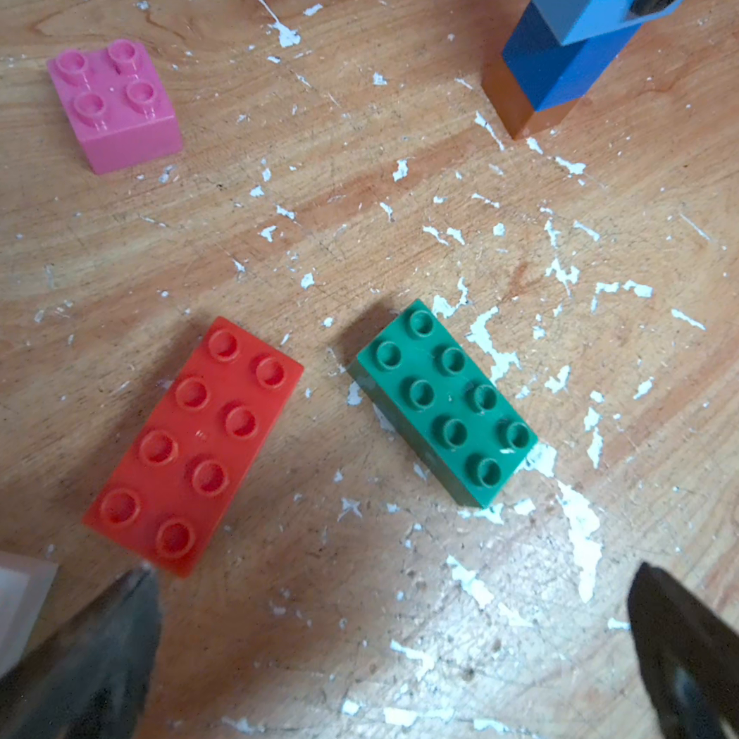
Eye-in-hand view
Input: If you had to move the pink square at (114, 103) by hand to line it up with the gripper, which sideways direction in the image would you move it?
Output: Right.
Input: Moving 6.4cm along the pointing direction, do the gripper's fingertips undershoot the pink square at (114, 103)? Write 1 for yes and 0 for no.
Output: 1
